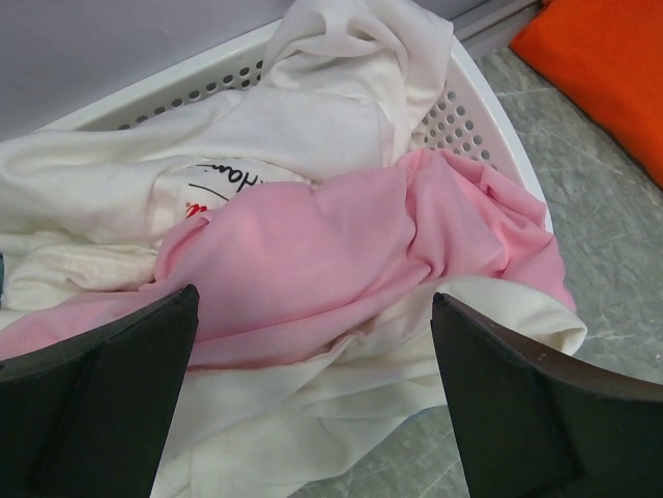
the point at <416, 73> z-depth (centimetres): 26.9
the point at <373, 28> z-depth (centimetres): 22.8
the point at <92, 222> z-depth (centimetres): 17.9
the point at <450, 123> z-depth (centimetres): 29.5
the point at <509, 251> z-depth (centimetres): 25.9
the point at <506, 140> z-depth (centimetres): 26.4
